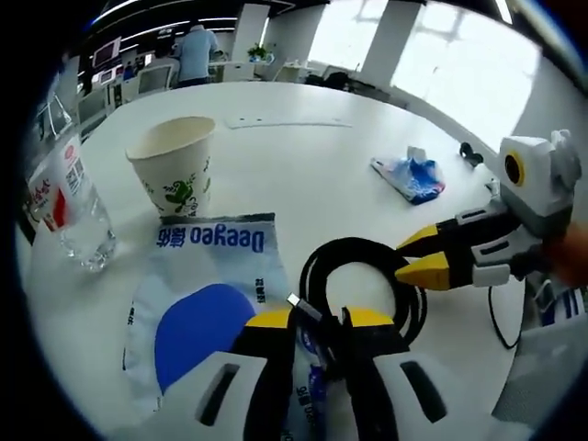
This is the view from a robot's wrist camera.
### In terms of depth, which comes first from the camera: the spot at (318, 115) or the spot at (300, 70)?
The spot at (318, 115)

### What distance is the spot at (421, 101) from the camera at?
1799 mm

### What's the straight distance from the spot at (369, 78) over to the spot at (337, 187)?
3102 mm

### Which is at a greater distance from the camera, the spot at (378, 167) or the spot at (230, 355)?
The spot at (378, 167)

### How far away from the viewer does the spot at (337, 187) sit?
238 mm

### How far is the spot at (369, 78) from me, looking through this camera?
2246 mm

